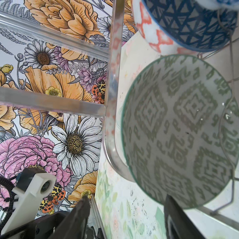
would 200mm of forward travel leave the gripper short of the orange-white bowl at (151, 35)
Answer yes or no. No
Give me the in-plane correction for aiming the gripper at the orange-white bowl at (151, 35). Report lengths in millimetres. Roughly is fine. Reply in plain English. The planar move that aligns the end effector with the orange-white bowl at (151, 35) is 26mm right and 102mm up.
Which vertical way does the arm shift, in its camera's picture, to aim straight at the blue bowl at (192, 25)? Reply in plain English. To face the blue bowl at (192, 25) head-on, the arm should shift in its camera frame up.
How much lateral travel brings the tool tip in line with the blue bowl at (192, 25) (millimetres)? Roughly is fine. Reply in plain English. Seen from the wrist camera, the blue bowl at (192, 25) is offset from the fingertips by 87mm right.
